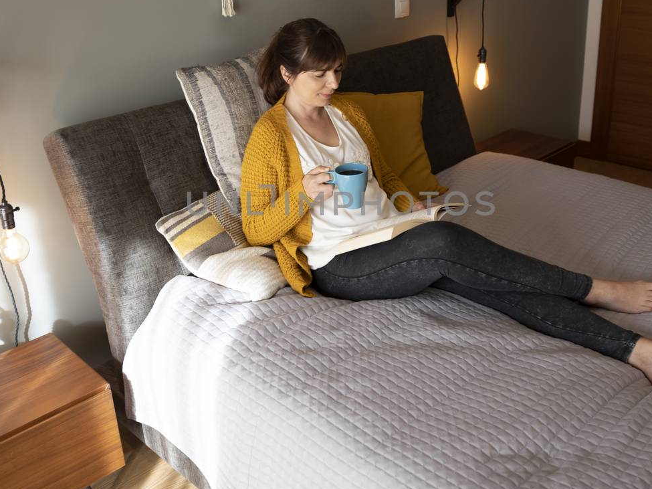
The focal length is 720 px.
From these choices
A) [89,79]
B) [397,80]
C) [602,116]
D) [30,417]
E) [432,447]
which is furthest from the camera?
[602,116]

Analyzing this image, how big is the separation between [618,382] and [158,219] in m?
1.19

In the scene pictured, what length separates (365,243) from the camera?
1819mm

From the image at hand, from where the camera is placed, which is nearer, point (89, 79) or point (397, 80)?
point (89, 79)

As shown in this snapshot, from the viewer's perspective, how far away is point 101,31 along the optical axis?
79.0 inches

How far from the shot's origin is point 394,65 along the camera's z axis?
2.54 metres

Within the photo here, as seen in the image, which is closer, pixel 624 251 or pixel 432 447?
pixel 432 447

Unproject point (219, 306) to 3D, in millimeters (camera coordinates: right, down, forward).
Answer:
(-263, 152, 1812)

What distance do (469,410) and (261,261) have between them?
692 millimetres

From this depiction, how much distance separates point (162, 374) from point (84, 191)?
503mm

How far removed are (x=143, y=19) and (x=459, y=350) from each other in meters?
1.30

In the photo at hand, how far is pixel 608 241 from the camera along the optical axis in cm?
210

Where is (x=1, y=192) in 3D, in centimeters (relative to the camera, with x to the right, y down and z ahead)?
(-87, -14, 195)

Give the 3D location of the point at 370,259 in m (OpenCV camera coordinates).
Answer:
(0.11, 0.04, 1.83)

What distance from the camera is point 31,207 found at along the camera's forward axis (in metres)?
2.00

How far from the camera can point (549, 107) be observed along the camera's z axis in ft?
12.6

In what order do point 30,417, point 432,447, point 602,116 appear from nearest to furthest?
point 432,447, point 30,417, point 602,116

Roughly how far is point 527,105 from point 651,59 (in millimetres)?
704

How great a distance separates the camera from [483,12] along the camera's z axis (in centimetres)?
323

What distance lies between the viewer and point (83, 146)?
1.86 m

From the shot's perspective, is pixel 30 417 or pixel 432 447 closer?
pixel 432 447

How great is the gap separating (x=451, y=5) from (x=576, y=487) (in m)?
2.32

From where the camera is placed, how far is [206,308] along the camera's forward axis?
1.81 meters
